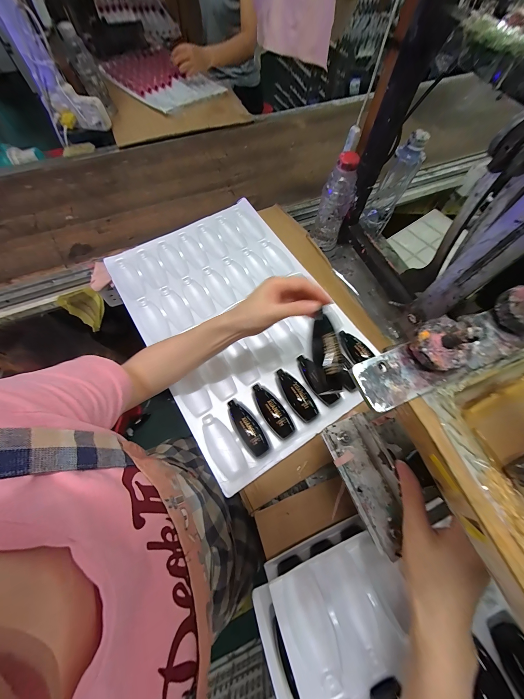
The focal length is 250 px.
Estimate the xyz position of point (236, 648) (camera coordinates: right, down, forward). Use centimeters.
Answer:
(-9.6, 114.4, 94.9)

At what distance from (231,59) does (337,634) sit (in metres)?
1.58

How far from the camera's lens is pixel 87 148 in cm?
82.5

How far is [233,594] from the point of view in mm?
456

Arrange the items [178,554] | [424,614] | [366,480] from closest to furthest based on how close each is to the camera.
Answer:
[424,614] < [178,554] < [366,480]

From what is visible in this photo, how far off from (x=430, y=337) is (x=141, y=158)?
1054mm

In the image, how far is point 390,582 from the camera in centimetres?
30.3

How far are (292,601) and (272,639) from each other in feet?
0.20

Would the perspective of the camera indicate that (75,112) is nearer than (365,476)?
No

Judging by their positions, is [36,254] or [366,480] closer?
[366,480]

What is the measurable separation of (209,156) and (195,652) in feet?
3.61

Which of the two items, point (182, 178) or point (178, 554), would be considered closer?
point (178, 554)

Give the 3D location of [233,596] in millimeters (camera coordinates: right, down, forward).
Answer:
(-52, 453, 455)

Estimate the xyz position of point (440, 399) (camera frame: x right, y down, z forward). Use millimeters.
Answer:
(112, 32, 155)

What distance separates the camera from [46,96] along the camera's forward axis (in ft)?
2.50

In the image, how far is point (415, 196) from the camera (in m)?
0.82

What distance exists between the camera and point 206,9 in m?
0.97

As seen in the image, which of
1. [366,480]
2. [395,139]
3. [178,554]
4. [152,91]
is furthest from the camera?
[152,91]

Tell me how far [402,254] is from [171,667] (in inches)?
39.12

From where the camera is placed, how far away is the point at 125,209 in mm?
738

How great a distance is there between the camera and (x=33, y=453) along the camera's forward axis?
0.19 meters

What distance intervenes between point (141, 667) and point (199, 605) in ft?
0.21

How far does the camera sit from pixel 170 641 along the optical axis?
0.618 feet
